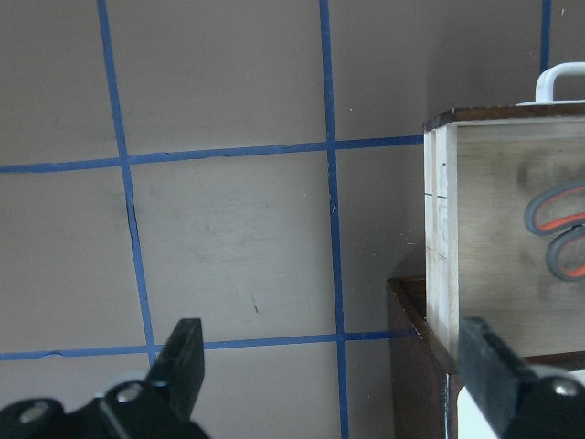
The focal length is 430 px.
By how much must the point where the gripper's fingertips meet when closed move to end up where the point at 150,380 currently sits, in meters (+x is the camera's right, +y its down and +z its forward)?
(-0.049, 0.002, -0.052)

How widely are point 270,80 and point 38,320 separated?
1.339ft

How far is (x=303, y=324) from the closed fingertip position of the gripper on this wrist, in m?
0.38

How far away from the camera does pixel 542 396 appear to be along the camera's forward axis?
0.09 m

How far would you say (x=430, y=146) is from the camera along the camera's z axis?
364 mm

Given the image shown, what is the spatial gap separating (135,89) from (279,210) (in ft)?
0.69

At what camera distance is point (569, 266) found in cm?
38.8

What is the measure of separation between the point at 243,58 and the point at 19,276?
37.6cm

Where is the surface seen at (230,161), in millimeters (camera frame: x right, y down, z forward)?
(-79, -66, 492)

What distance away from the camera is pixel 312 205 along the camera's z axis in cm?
50.2

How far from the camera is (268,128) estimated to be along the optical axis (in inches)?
19.11

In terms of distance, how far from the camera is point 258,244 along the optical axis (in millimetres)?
511

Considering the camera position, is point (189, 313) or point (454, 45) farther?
point (189, 313)

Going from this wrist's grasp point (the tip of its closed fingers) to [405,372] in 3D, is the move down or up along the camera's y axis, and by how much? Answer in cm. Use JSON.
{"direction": "down", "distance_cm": 12.2}

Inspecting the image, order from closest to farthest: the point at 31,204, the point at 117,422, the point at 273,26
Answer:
the point at 117,422, the point at 273,26, the point at 31,204

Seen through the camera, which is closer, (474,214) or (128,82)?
(474,214)

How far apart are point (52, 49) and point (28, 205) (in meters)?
0.18

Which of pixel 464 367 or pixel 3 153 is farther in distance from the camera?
pixel 3 153

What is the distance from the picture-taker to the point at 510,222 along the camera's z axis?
38.6cm

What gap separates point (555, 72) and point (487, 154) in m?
0.08

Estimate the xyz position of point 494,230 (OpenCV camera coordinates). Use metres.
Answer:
(0.176, 0.010, 0.387)

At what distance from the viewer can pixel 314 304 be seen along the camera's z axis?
52.4 centimetres

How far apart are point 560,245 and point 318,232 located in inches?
9.70

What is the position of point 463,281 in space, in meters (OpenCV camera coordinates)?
(0.152, 0.058, 0.395)

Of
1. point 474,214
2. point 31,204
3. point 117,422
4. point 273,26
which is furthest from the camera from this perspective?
point 31,204

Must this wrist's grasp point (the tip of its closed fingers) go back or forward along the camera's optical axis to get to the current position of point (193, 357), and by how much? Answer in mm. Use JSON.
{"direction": "back", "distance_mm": 28}

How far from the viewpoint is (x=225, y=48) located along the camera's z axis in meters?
0.47
